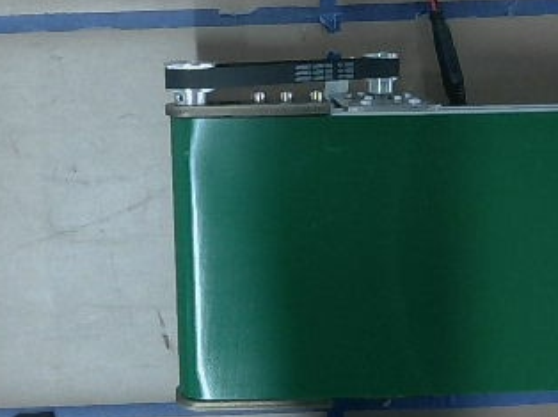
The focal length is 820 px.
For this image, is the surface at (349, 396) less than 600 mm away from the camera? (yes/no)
Yes
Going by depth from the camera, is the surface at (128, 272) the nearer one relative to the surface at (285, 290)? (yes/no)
No
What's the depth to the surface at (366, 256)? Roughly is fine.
About 424 mm
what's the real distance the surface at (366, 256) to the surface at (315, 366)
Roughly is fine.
About 64 mm
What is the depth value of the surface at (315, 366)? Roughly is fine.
About 436 mm
